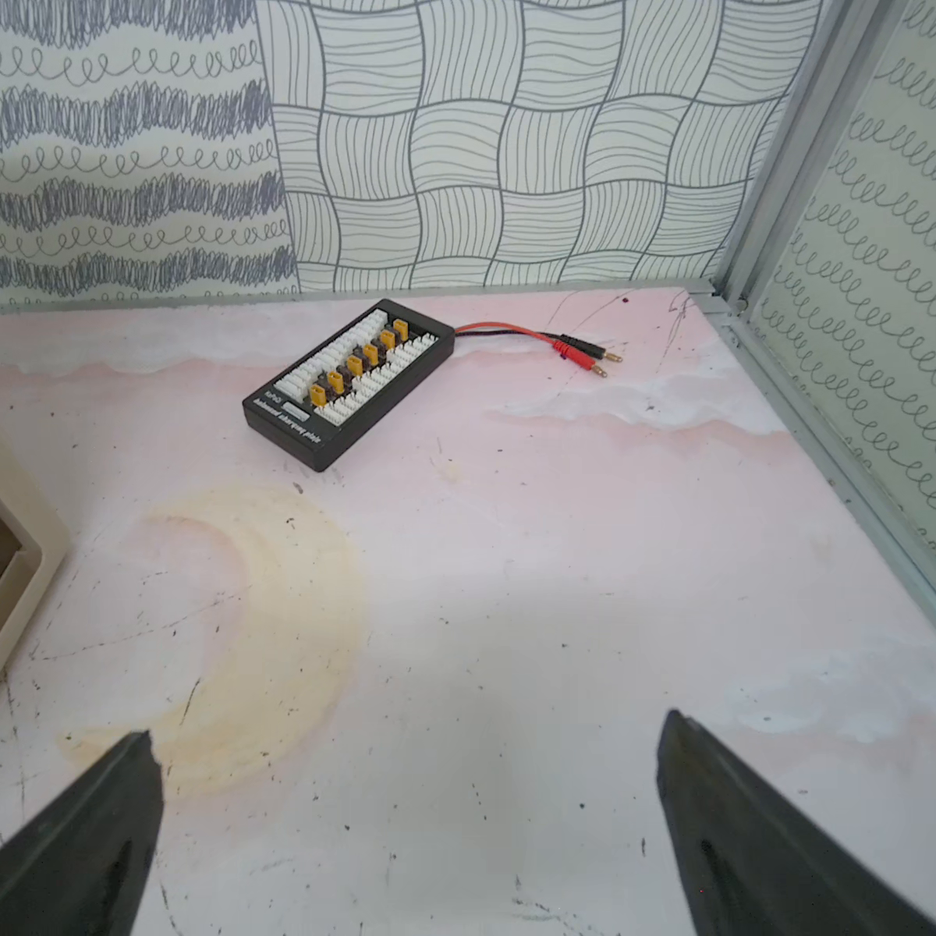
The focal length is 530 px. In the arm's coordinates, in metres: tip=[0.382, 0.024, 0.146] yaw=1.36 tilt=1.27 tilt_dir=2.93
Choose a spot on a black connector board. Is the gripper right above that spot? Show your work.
Black connector board: pixel (320, 404)
Where the gripper would land: (405, 897)
Offset right in the image ≈ -0.055 m
Offset up in the image ≈ 0.228 m
Image right, in the arm's axes = (cos(yaw), sin(yaw)) = (cos(1.36), sin(1.36)) = (0.209, 0.978)
Image up, in the arm's axes = (-sin(yaw), cos(yaw)) = (-0.978, 0.209)
Move = offset right × image right + offset up × image up = -0.055 × (0.209, 0.978) + 0.228 × (-0.978, 0.209) = (-0.234, -0.006) m
Goal = tip + move = (0.382, 0.024) + (-0.234, -0.006) = (0.148, 0.018) m
Distance to move = √((-0.234)² + (-0.006)²) = 0.234 m
Lined up (within 0.02 m)? 0.234 ≥ 0.02, so no
